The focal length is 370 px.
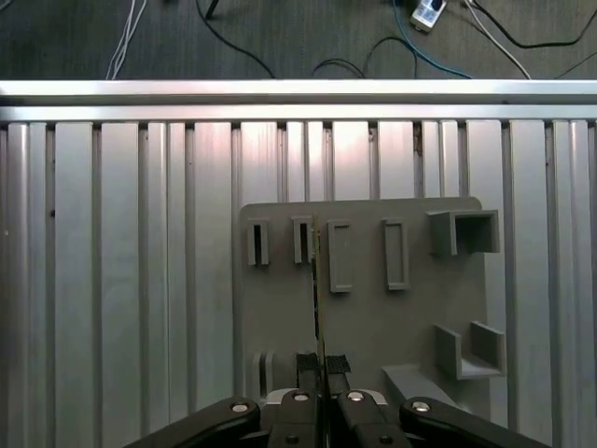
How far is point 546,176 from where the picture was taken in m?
0.33

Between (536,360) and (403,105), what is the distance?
0.826 feet

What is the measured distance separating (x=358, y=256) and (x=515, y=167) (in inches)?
6.39

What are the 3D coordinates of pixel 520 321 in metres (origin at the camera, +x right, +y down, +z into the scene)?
(0.195, 0.081, 0.321)

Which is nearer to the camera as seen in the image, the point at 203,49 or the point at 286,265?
the point at 286,265

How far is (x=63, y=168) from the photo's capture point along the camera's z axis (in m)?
0.32

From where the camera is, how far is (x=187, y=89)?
317mm

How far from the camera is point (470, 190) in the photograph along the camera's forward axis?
32.2 centimetres

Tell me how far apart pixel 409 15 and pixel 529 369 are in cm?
118.7

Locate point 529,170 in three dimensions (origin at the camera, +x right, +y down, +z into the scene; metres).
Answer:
(0.207, -0.053, 0.325)

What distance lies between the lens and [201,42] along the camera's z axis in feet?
3.79

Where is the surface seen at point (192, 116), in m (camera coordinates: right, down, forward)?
(-0.090, -0.098, 0.317)

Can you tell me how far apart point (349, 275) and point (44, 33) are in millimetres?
1370

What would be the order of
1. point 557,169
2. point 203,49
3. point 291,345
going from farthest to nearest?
point 203,49, point 557,169, point 291,345

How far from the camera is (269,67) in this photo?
1159 millimetres

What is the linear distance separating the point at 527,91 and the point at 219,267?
311 millimetres

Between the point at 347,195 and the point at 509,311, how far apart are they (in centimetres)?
17.5

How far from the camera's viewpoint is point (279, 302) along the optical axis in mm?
308

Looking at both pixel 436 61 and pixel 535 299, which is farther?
pixel 436 61

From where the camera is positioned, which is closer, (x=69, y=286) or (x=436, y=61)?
(x=69, y=286)

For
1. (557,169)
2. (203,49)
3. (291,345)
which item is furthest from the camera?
(203,49)

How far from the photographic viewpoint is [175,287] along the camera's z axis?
12.37 inches

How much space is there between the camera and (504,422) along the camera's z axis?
1.040 ft
